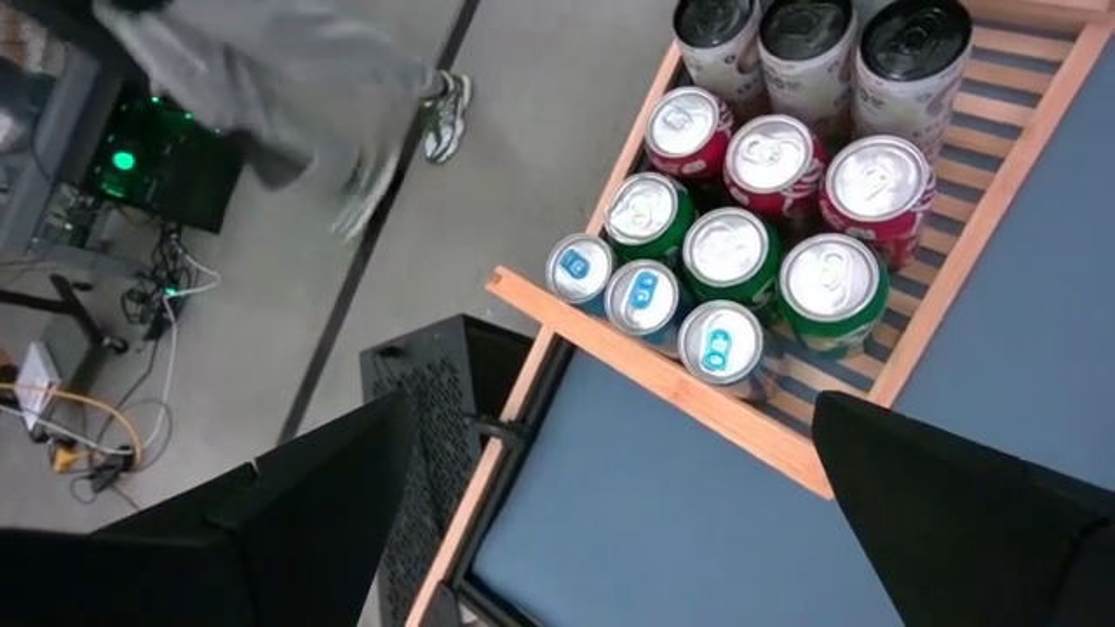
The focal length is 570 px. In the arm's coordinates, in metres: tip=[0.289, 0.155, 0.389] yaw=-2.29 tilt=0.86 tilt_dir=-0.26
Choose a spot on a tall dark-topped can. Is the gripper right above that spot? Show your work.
Tall dark-topped can: at (915, 44)
Going straight down, the gripper lands at: (808, 519)
Gap right in the image ~ 0.111 m
Gap up in the image ~ 0.237 m
Image right, in the arm's axes = (cos(yaw), sin(yaw)) = (cos(-2.29), sin(-2.29)) = (-0.659, -0.752)
Image up, in the arm's axes = (-sin(yaw), cos(yaw)) = (0.752, -0.659)
Move = gap right * image right + gap up * image up = 0.111 * (-0.659, -0.752) + 0.237 * (0.752, -0.659) = (0.105, -0.240) m
New position = tip + move = (0.289, 0.155) + (0.105, -0.240) = (0.394, -0.085) m
Length of the move = sqrt(0.105**2 + (-0.240)**2) = 0.262 m
Lined up (within 0.02 m)? 0.262 >= 0.02, so no
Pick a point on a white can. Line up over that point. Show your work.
White can: at (807, 28)
Going straight down, the gripper lands at: (808, 519)
Gap right in the image ~ 0.061 m
Gap up in the image ~ 0.272 m
Image right, in the arm's axes = (cos(yaw), sin(yaw)) = (cos(-2.29), sin(-2.29)) = (-0.659, -0.752)
Image up, in the arm's axes = (-sin(yaw), cos(yaw)) = (0.752, -0.659)
Move = gap right * image right + gap up * image up = 0.061 * (-0.659, -0.752) + 0.272 * (0.752, -0.659) = (0.164, -0.225) m
New position = tip + move = (0.289, 0.155) + (0.164, -0.225) = (0.453, -0.070) m
Length of the move = sqrt(0.164**2 + (-0.225)**2) = 0.278 m
Already lined up (within 0.02 m)? 0.278 >= 0.02, so no
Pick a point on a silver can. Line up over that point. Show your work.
Silver can: at (582, 260)
Going straight down, the gripper lands at: (808, 519)
Gap right in the image ~ -0.107 m
Gap up in the image ~ 0.167 m
Image right, in the arm's axes = (cos(yaw), sin(yaw)) = (cos(-2.29), sin(-2.29)) = (-0.659, -0.752)
Image up, in the arm's axes = (-sin(yaw), cos(yaw)) = (0.752, -0.659)
Move = gap right * image right + gap up * image up = -0.107 * (-0.659, -0.752) + 0.167 * (0.752, -0.659) = (0.196, -0.030) m
New position = tip + move = (0.289, 0.155) + (0.196, -0.030) = (0.485, 0.125) m
Length of the move = sqrt(0.196**2 + (-0.030)**2) = 0.198 m
Already lined up (within 0.02 m)? 0.198 >= 0.02, so no
